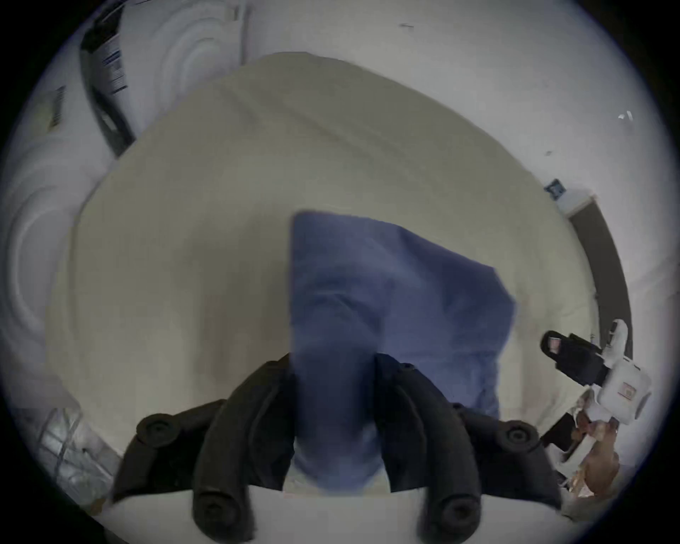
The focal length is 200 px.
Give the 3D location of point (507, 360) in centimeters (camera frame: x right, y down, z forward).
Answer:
(25.5, 13.3, 21.7)

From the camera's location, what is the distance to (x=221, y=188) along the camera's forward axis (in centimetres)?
17.5

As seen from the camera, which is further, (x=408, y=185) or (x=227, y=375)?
(x=408, y=185)

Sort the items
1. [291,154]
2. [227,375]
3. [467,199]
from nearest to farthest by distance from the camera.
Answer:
[227,375], [291,154], [467,199]

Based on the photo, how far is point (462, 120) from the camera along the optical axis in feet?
1.467

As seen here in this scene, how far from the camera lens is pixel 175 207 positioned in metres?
0.156

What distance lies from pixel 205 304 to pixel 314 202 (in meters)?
0.141

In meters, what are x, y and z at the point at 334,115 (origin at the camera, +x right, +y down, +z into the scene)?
(-0.009, -0.259, 0.265)

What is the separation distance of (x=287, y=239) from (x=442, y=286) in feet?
0.535

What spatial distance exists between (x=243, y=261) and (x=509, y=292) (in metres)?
0.354

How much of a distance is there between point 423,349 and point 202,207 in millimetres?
256

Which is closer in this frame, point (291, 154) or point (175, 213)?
point (175, 213)

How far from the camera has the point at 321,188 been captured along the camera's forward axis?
0.672 feet

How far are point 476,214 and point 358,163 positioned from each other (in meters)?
0.207

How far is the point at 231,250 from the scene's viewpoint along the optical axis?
6.22 inches

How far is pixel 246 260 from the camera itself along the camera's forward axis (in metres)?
0.159

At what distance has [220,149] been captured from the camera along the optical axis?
7.55 inches

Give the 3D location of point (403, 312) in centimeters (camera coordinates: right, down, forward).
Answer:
(5.6, 3.5, 17.0)

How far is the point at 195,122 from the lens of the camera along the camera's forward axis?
0.200 meters

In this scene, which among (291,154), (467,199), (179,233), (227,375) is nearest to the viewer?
(227,375)

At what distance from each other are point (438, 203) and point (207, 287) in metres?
0.289

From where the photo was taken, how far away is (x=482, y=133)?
0.468 m

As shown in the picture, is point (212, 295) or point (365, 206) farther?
point (365, 206)
